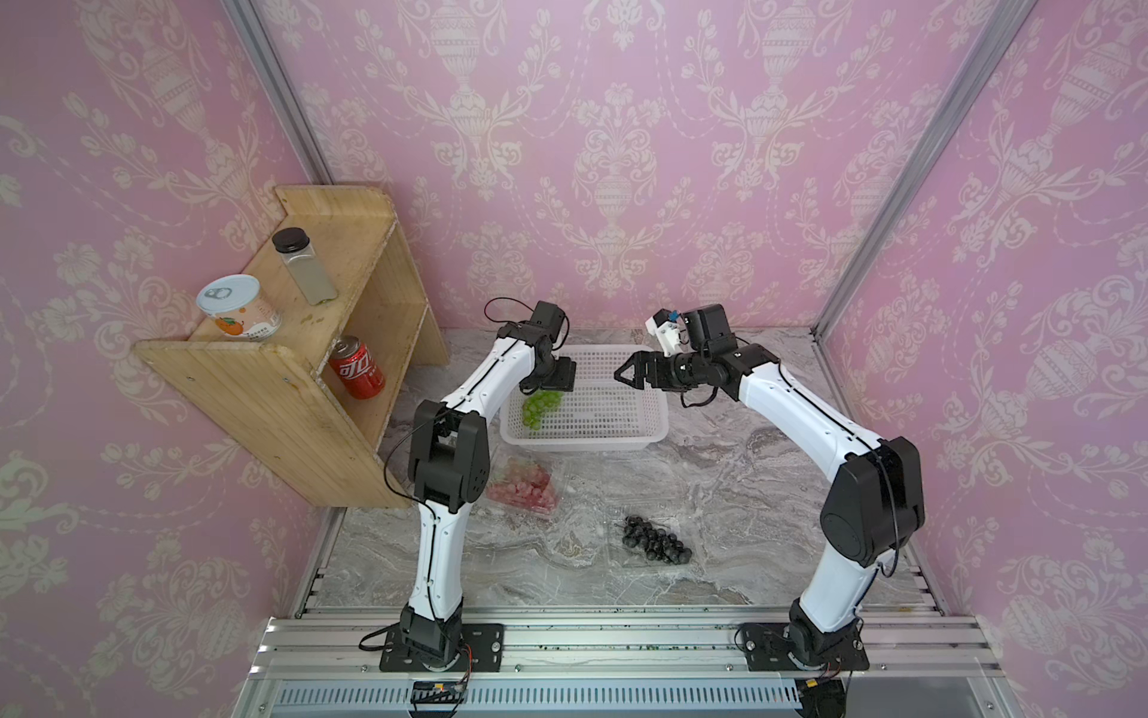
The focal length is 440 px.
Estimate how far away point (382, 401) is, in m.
0.826
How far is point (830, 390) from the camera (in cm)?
111.8
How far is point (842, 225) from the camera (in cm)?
101.6
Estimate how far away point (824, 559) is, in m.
0.588
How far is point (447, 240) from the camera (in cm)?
104.4
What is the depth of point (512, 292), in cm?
116.4
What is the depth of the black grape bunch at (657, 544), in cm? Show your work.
Physical size ~ 12.7 cm
Opposite edges: (625, 527), (689, 561)
Size in the image = sqrt((689 - 625)**2 + (561 - 527)**2) = 72 px
Distance from the camera = focal length * physical size / size in the image = 440 * 12.7 / 72 = 77.6 cm
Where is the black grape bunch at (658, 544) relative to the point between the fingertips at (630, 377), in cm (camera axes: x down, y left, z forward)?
31.3, -4.9, -3.0
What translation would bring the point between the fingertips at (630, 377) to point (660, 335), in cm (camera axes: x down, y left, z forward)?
-7.7, -4.8, -6.0
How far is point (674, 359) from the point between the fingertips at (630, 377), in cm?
12.1
